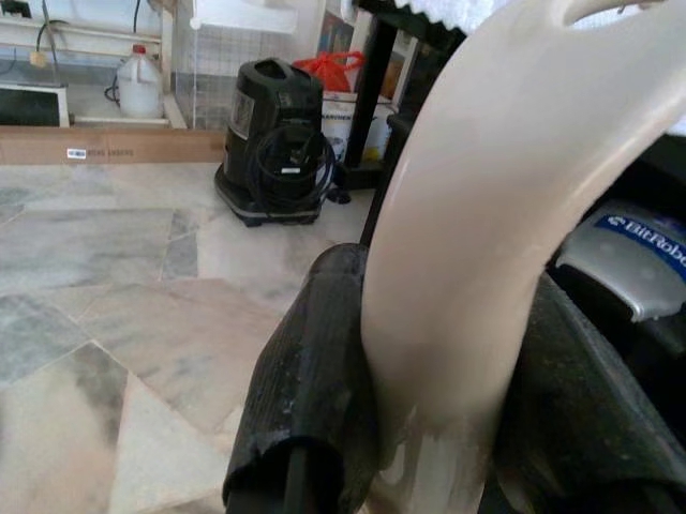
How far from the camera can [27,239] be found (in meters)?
1.012

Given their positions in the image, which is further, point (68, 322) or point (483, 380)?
point (68, 322)

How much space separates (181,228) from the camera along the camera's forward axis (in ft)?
3.816

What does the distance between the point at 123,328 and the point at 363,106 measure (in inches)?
34.11

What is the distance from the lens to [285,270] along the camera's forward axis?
112.6 centimetres

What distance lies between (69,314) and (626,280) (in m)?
1.006

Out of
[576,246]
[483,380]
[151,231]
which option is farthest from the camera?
[151,231]

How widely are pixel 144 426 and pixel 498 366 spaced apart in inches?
33.25

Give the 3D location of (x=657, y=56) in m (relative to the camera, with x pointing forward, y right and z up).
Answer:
(0.063, 0.046, 0.028)

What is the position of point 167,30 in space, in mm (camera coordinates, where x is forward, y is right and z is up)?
(1502, -603, 755)

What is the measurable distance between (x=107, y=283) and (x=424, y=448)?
3.456 feet

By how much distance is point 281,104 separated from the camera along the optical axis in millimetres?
1086

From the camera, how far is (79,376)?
799mm

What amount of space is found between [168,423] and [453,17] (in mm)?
957

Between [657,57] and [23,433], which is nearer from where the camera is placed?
[657,57]

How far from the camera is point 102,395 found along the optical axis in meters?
0.781

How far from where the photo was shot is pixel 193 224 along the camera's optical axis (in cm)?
118.9

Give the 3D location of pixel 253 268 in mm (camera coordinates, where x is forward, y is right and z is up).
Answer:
(1107, -226, -49)

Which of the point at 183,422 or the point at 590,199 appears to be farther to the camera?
the point at 183,422

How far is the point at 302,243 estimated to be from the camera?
122.7cm

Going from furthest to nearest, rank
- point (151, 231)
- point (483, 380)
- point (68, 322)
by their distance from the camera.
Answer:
point (151, 231)
point (68, 322)
point (483, 380)

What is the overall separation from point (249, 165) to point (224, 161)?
0.603 ft

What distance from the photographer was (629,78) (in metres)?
0.065
